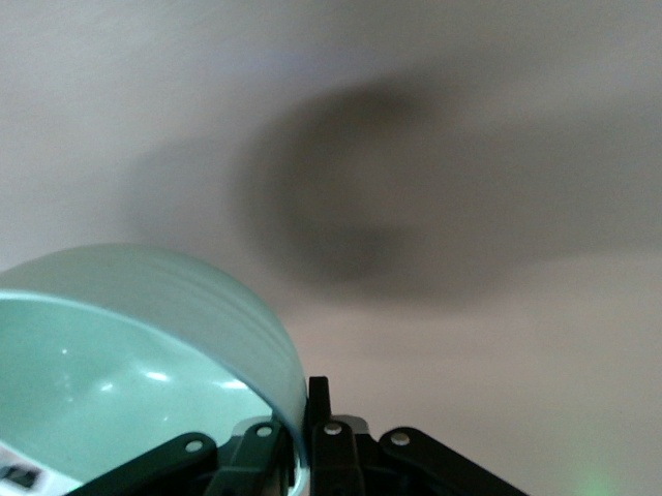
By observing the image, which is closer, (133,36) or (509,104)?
(509,104)

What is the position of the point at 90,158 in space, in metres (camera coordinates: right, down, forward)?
(-0.133, -0.050, 0.218)

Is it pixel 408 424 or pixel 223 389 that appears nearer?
pixel 223 389

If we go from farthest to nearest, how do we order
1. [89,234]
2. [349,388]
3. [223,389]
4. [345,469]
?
[349,388] > [89,234] > [223,389] > [345,469]

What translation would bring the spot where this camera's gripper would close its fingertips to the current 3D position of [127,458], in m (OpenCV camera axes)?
(-0.083, 0.035, 0.016)

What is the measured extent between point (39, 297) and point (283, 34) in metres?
0.116

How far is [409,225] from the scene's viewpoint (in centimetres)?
19.1

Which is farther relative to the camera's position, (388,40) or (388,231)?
(388,231)

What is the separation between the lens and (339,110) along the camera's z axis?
15.9cm

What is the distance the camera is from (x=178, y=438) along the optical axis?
11.0 cm

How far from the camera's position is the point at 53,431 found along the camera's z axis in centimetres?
17.1

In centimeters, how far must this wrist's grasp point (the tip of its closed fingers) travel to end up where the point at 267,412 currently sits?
2.2

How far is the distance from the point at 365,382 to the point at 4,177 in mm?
282

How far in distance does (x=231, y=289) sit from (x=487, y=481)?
0.312 ft

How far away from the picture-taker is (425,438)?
0.365 feet

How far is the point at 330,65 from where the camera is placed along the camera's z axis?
14.8 centimetres

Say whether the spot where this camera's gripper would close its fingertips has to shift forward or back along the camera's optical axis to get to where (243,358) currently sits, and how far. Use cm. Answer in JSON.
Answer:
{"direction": "back", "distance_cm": 4.4}

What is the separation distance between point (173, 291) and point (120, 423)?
0.103 metres

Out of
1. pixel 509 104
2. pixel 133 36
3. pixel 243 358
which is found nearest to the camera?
pixel 243 358

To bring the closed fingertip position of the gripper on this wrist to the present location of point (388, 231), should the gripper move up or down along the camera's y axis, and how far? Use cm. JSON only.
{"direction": "up", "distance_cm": 6.8}

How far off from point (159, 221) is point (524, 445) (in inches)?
12.42

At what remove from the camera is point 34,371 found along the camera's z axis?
16.5 cm

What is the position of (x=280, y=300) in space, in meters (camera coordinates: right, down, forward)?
(-0.035, 0.033, 0.264)

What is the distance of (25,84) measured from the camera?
0.193 meters

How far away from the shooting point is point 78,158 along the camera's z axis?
220 millimetres

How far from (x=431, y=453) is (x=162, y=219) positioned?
19.8 centimetres

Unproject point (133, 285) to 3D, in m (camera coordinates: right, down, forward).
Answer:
(-0.059, 0.011, 0.119)
